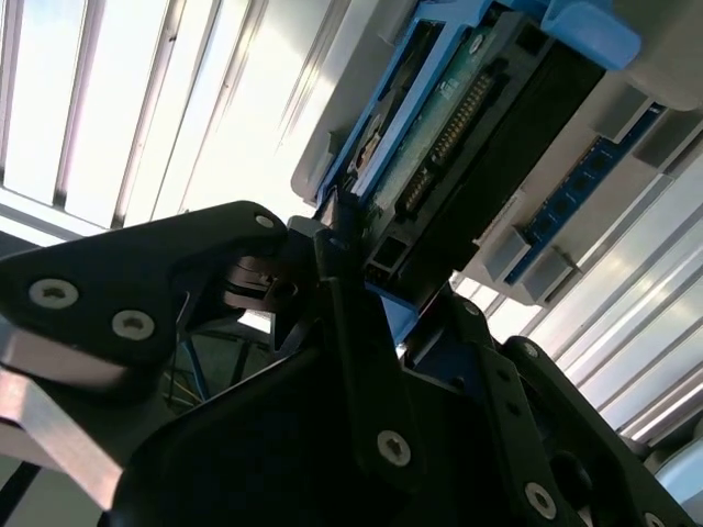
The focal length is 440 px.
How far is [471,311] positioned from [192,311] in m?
0.078

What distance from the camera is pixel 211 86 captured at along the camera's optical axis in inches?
10.24

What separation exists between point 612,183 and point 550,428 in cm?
23.5

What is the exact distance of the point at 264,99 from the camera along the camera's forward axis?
264mm

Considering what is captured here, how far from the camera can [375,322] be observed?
9.4cm

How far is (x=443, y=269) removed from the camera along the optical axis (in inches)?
4.62

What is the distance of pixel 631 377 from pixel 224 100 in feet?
1.312

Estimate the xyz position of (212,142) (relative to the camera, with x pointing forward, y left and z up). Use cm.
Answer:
(27.8, 8.8, 7.6)

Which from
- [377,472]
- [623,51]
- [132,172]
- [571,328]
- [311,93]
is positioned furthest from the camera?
[571,328]

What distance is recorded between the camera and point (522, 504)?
68 millimetres

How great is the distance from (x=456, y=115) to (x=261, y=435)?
8.2 centimetres

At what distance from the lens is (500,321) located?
1.150 feet

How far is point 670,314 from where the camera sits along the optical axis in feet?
1.134

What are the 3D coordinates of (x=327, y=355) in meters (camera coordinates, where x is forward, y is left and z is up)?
(0.086, 0.004, -0.019)

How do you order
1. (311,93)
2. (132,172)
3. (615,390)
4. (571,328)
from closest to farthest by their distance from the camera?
1. (311,93)
2. (132,172)
3. (571,328)
4. (615,390)

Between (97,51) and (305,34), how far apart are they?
4.80 inches

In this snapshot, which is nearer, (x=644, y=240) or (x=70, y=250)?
(x=70, y=250)

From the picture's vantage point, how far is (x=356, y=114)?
0.261m

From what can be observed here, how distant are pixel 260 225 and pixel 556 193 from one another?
9.29 inches

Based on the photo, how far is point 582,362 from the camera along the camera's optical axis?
37.3 cm

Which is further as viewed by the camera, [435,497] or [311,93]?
[311,93]

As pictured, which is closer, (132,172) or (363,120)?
(363,120)

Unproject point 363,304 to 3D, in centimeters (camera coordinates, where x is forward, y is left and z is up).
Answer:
(9.7, -0.3, -1.0)
